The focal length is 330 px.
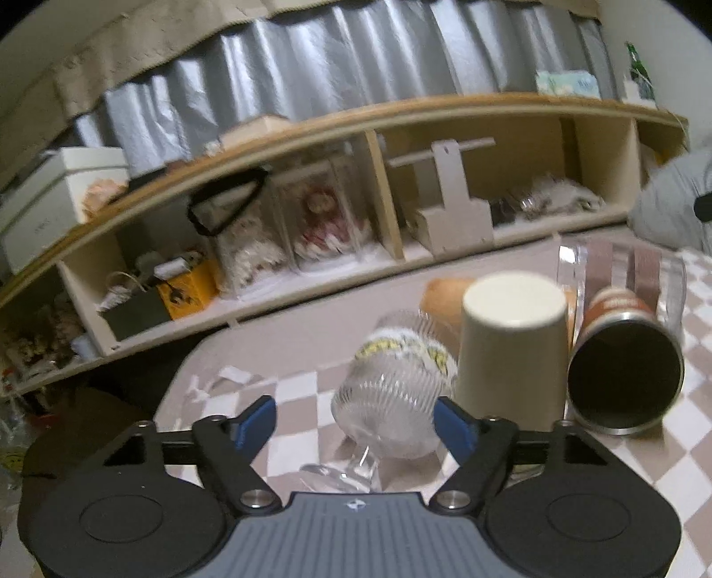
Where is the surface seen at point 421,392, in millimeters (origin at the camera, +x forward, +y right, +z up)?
(181, 38, -38)

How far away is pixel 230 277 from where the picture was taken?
636 millimetres

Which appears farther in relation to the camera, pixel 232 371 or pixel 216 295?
pixel 216 295

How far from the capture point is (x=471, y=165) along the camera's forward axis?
75.0cm

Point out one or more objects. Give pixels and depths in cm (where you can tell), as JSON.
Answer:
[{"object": "brown can-like tumbler", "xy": [623, 369], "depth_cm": 15.5}, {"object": "cream cup", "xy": [512, 343], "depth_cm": 13.6}, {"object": "ribbed stemmed glass", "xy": [392, 400]}]

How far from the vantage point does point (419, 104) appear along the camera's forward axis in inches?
18.27

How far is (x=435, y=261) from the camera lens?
1.949ft

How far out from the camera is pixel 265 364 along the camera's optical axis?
442 millimetres

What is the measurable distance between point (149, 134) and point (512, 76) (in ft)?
3.466

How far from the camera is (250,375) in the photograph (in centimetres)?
38.4

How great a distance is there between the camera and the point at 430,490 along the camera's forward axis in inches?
7.11

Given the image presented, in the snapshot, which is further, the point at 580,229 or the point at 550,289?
the point at 580,229

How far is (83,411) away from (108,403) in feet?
0.219

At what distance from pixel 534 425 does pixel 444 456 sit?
0.066 metres

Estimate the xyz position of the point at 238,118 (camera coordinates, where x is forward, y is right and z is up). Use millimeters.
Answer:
(689, -293, 523)

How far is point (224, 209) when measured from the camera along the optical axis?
57.7 cm

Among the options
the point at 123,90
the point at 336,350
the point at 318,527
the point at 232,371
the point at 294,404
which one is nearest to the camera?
the point at 318,527

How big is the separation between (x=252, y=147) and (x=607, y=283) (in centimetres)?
52.5
